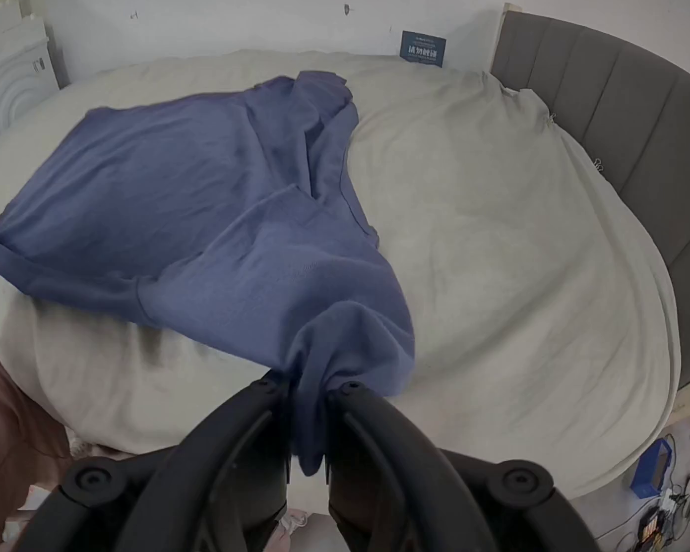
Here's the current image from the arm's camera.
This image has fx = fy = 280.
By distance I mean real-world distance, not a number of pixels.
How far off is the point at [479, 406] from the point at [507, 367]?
41 mm
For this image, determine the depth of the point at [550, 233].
279 mm
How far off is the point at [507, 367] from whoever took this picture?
195 mm
